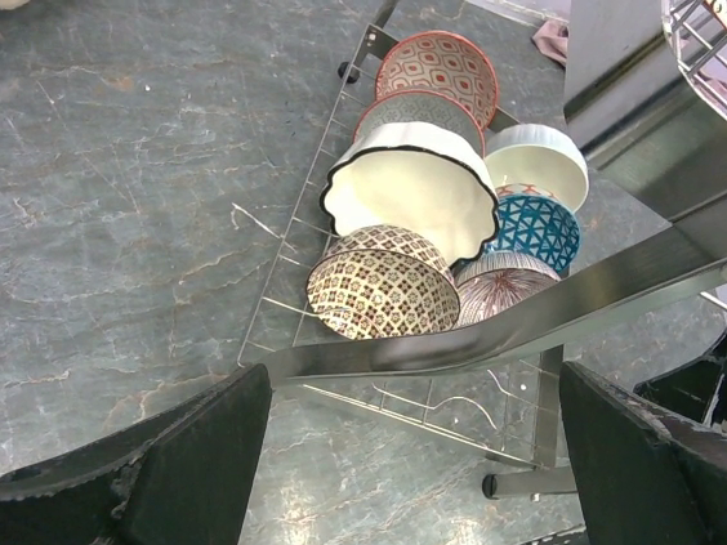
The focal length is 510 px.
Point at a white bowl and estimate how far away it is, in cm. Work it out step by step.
Position in the image: (414, 177)
Edges: (333, 166), (495, 208)
Apparent span = √((495 − 333)² + (208 − 166)²) = 167 px
Physical span ≈ 13.0 cm
Distance = focal length × physical span ÷ apparent span = 510 × 13.0 ÷ 167 = 39.7 cm
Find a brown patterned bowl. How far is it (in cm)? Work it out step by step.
Position in the image: (365, 293)
Edges: (307, 293), (456, 293)
Apparent span = 456 − 307 = 149 px
Physical span ≈ 11.3 cm
Distance = focal length × physical span ÷ apparent span = 510 × 11.3 ÷ 149 = 38.7 cm
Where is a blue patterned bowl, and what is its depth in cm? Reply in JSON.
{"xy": [539, 228], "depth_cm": 45.7}
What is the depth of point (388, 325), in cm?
42.4
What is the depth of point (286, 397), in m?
0.411
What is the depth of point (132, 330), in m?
0.368
